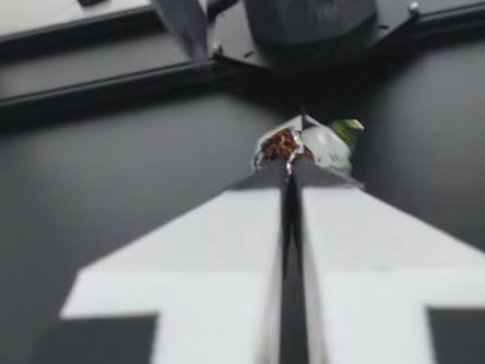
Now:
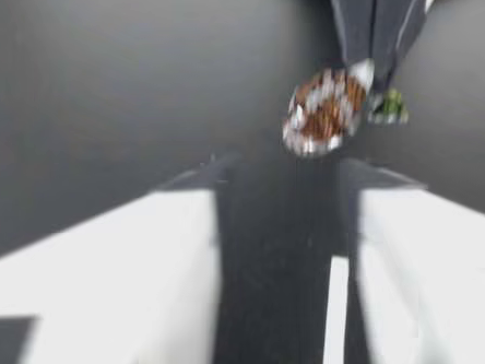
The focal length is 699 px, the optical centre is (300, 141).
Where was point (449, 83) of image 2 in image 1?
[422, 151]
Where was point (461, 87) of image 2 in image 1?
[434, 151]
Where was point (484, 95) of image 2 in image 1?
[457, 151]
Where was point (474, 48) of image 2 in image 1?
[438, 111]
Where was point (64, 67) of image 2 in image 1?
[74, 249]
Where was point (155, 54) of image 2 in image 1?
[151, 211]
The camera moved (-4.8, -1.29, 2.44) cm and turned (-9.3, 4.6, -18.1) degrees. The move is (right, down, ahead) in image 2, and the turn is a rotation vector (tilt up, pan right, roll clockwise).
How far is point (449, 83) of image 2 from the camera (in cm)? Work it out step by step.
In image 1: (422, 151)
Lens distortion: small
With the camera's turn undone = (422, 151) rotated by (9.3, -4.6, 18.1) degrees = (375, 68)
Disparity in x = 375 - 449 = -74 px
Pixels from centre = 375 - 300 = 75 px
Depth = (focal length * move right - pixels from centre * move ahead) / disparity = (699 * (-4.8) - 75 * 2.44) / (-74) = (-3355.2 - 183) / (-74) = -3538.2 / (-74) = 47.8 cm
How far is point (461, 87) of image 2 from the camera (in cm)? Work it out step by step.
In image 1: (434, 151)
Lens distortion: small
With the camera's turn undone = (434, 151) rotated by (9.3, -4.6, 18.1) degrees = (386, 72)
Disparity in x = 386 - 461 = -75 px
Pixels from centre = 386 - 300 = 86 px
Depth = (focal length * move right - pixels from centre * move ahead) / disparity = (699 * (-4.8) - 86 * 2.44) / (-75) = (-3355.2 - 209.84) / (-75) = -3565.04 / (-75) = 47.5 cm
